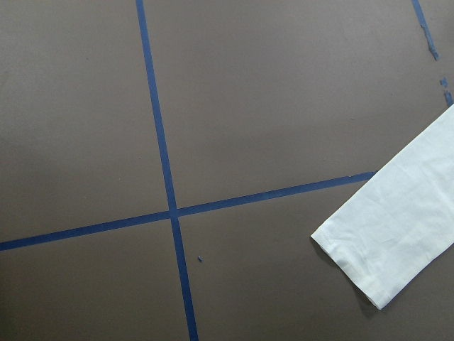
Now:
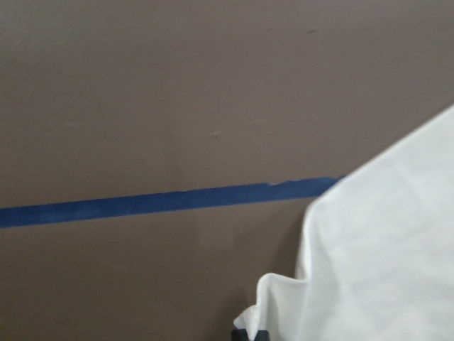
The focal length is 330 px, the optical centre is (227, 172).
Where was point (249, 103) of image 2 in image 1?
[335, 146]
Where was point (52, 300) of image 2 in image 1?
[270, 231]
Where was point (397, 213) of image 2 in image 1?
[401, 183]
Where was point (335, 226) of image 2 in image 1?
[377, 190]
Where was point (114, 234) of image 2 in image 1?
[291, 201]
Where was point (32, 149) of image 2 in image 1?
[256, 171]
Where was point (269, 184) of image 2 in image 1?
[348, 176]
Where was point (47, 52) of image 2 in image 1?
[258, 135]
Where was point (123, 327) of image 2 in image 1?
[299, 240]
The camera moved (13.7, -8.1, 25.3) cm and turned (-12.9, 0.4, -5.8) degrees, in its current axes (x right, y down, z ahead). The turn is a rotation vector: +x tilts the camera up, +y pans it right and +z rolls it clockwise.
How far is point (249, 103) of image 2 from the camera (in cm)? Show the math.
Same point in image 1: (335, 146)
Lens distortion: small
Corrected for the turn = (335, 146) rotated by (12.9, -0.4, 5.8) degrees = (343, 80)
Disparity in x = 343 − 249 = 94 px
Pixels from centre = 343 − 227 = 116 px
Depth = (focal length × move right − pixels from centre × move ahead) ÷ disparity = (330 × 13.7 − 116 × 25.3) ÷ 94 = (4521 − 2934.8) ÷ 94 = 1586.2 ÷ 94 = 16.9 cm
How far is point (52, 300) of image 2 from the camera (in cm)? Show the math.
Same point in image 1: (270, 231)
Lens distortion: small
Corrected for the turn = (270, 231) rotated by (12.9, -0.4, 5.8) degrees = (265, 160)
Disparity in x = 265 − 52 = 213 px
Pixels from centre = 265 − 227 = 38 px
Depth = (focal length × move right − pixels from centre × move ahead) ÷ disparity = (330 × 13.7 − 38 × 25.3) ÷ 213 = (4521 − 961.4) ÷ 213 = 3559.6 ÷ 213 = 16.7 cm
